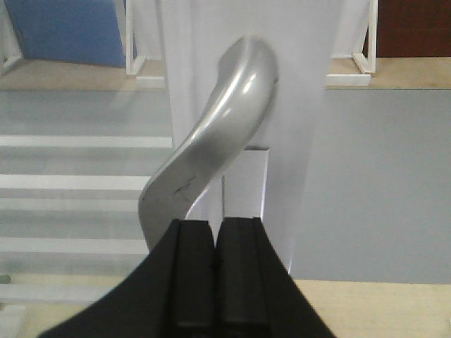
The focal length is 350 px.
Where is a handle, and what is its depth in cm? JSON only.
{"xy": [219, 141], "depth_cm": 15.4}
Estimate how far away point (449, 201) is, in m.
1.580
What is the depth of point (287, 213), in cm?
25.0
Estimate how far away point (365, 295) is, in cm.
121.1
